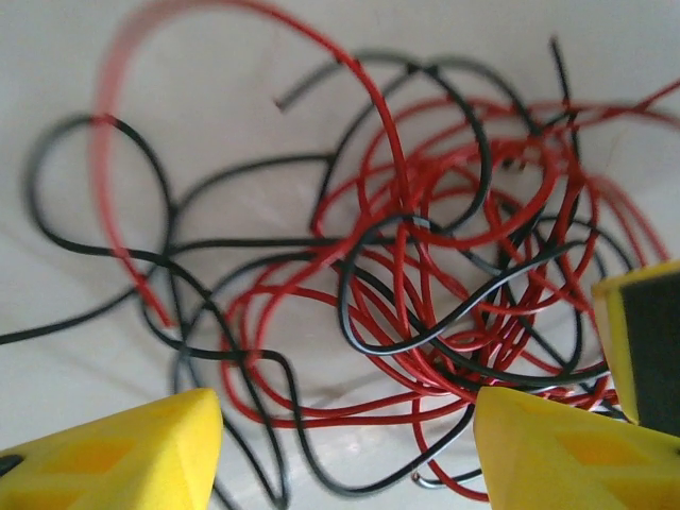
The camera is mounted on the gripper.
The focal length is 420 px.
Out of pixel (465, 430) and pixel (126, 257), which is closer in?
pixel (126, 257)
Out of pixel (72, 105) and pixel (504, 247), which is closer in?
pixel (72, 105)
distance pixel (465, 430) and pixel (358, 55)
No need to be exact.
168 millimetres
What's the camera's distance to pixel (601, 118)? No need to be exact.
196 millimetres
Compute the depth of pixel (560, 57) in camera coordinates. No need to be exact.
191 millimetres
